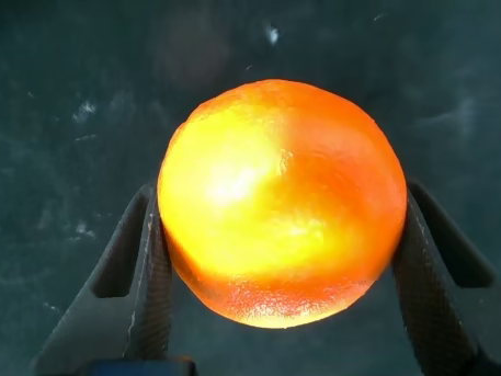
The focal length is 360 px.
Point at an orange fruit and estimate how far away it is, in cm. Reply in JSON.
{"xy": [283, 185], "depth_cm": 8.2}
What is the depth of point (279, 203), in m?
0.08
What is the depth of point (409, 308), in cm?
9.4
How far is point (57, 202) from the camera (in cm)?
15.6
